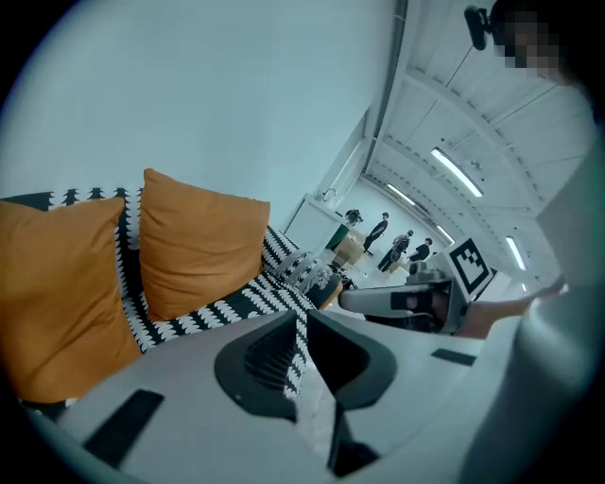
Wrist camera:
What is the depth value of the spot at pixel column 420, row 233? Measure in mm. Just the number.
4583
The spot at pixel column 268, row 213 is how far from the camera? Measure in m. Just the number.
0.679
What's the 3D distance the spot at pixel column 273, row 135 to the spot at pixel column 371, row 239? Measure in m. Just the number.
5.134
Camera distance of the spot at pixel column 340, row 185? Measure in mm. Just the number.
3320
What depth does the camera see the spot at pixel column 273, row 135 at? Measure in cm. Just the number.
59.4
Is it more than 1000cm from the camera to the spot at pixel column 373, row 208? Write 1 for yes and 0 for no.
0
